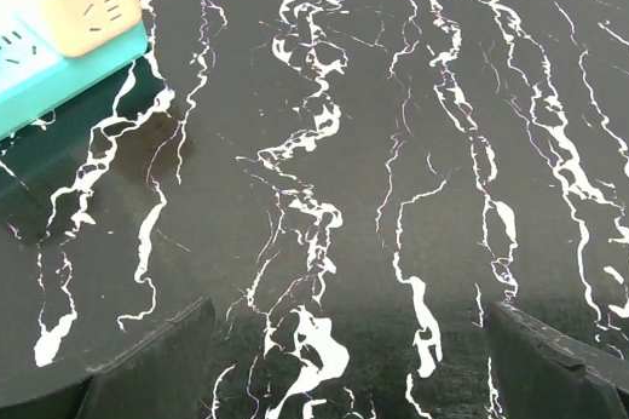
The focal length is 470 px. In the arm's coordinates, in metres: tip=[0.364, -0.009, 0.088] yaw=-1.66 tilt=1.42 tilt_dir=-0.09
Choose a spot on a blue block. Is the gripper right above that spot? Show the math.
Blue block: pixel (26, 78)
Where the gripper would land: (345, 390)
Offset right in the picture ≈ -0.187 m
Offset up in the picture ≈ 0.162 m
Picture right, in the arm's axes = (cos(yaw), sin(yaw)) = (cos(-1.66), sin(-1.66)) = (-0.089, -0.996)
Picture up, in the arm's axes = (-sin(yaw), cos(yaw)) = (0.996, -0.089)
Move = offset right * picture right + offset up * picture up = -0.187 * (-0.089, -0.996) + 0.162 * (0.996, -0.089) = (0.178, 0.172) m
Goal = tip + move = (0.364, -0.009) + (0.178, 0.172) = (0.542, 0.163) m
Length of the move = sqrt(0.178^2 + 0.172^2) = 0.248 m
Lined up (within 0.02 m)? 0.248 >= 0.02, so no
